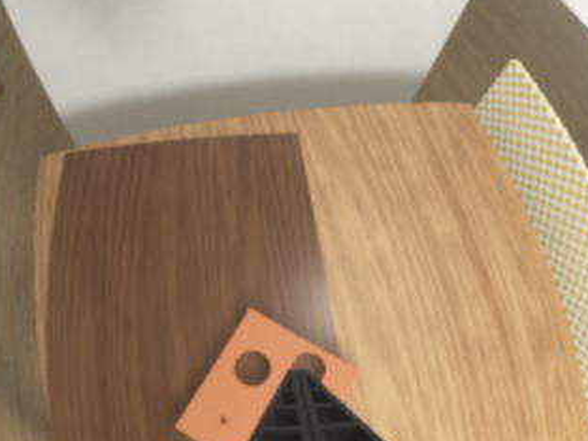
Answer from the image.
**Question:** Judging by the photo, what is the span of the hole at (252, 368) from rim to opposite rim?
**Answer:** Approximately 0.038 m.

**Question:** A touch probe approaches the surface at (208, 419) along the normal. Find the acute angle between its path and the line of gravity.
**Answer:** Approximately 0°.

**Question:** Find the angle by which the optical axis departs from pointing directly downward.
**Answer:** Approximately 26°.

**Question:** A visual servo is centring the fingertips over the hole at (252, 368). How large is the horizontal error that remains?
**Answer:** Approximately 0.014 m.

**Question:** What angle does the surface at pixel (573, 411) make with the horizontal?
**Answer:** Approximately 0°.

